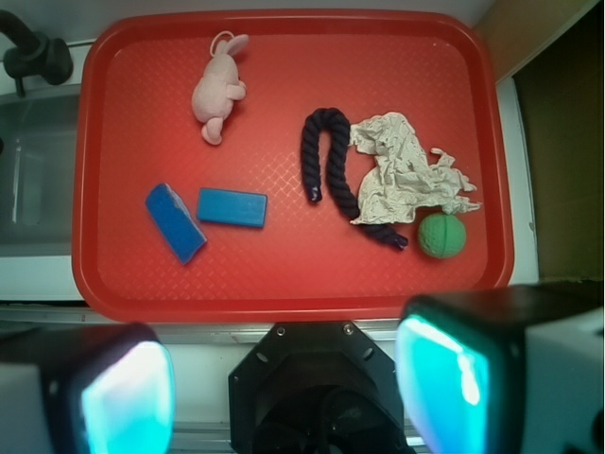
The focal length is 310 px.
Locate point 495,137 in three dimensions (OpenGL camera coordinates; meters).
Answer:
(0.204, 0.092, -0.293)

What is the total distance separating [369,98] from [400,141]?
0.060m

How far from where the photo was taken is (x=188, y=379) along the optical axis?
0.928ft

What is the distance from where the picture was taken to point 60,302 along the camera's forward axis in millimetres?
287

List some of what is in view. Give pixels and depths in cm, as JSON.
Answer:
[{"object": "tray", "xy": [283, 270], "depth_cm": 28.9}, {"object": "bunny", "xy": [216, 88], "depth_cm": 27.8}]

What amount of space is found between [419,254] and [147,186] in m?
0.266

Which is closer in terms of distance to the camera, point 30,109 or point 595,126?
point 595,126

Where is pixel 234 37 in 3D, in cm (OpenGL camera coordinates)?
(-5.1, 18.8, -29.4)

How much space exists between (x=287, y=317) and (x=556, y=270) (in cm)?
26.5

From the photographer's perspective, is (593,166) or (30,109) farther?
(30,109)

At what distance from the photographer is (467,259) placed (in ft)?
0.968

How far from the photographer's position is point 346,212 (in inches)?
11.28

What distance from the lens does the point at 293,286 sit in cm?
28.8

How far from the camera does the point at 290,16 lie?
0.303m

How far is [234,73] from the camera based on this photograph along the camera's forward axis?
28.7 centimetres

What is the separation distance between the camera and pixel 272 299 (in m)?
0.286

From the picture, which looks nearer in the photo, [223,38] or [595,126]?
[595,126]

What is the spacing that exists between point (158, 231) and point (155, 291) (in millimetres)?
56
